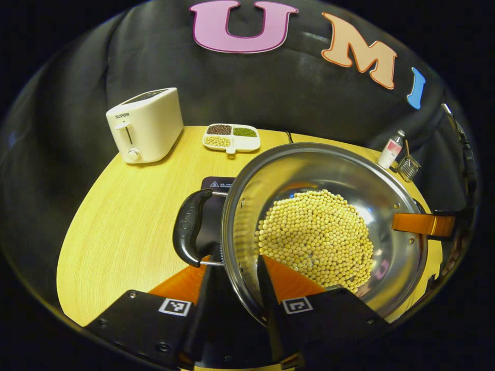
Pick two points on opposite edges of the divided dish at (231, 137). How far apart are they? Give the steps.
Real span ≈ 14.3 cm
Opposite edges: (202, 139), (260, 139)
Apparent span = 260 − 202 = 58 px
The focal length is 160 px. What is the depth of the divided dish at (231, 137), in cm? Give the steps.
Distance = focal length × real span ÷ apparent span = 160 × 14.3 ÷ 58 = 39.4 cm
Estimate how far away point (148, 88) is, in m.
0.344
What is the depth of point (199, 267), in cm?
11.3
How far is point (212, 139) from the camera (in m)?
0.374
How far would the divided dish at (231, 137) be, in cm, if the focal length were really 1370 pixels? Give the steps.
Distance = focal length × real span ÷ apparent span = 1370 × 14.3 ÷ 58 = 337.8 cm
